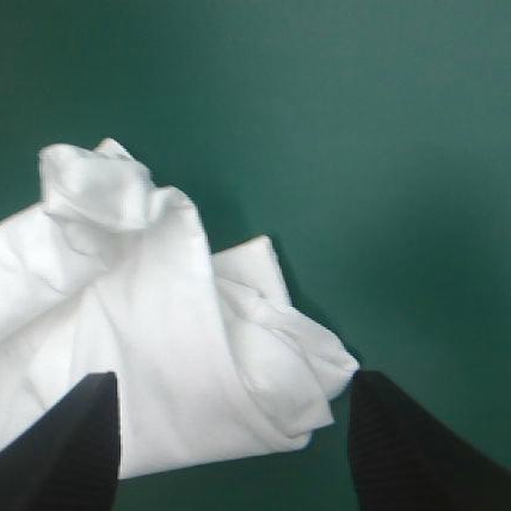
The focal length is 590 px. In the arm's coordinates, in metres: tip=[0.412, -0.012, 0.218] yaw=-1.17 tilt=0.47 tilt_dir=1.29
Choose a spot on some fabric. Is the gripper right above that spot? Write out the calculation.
Fabric: pixel (98, 279)
Where the gripper would land: (343, 316)
Error right in the picture: about -0.098 m
Error up in the picture: about 0.013 m
Picture right, in the arm's axes = (cos(yaw), sin(yaw)) = (cos(-1.17), sin(-1.17)) = (0.390, -0.921)
Picture up, in the arm's axes = (-sin(yaw), cos(yaw)) = (0.921, 0.390)
Move = error right * picture right + error up * picture up = -0.098 * (0.390, -0.921) + 0.013 * (0.921, 0.390) = (-0.026, 0.095) m
New position = tip + move = (0.412, -0.012) + (-0.026, 0.095) = (0.386, 0.083) m
Length of the move = sqrt((-0.026)^2 + 0.095^2) = 0.098 m
Lined up (within 0.02 m)? 0.098 >= 0.02, so no
